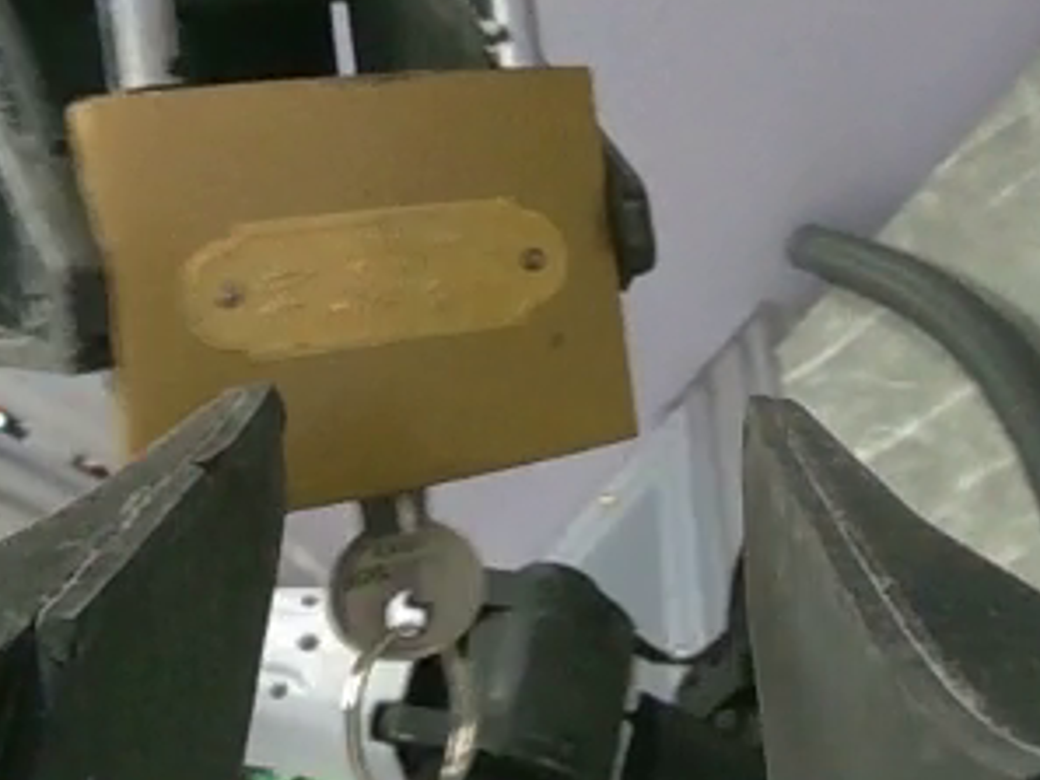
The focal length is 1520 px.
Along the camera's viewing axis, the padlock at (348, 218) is 17.7 cm out.
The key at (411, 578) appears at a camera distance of 18.8 cm.
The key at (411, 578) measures 1.9 cm across.
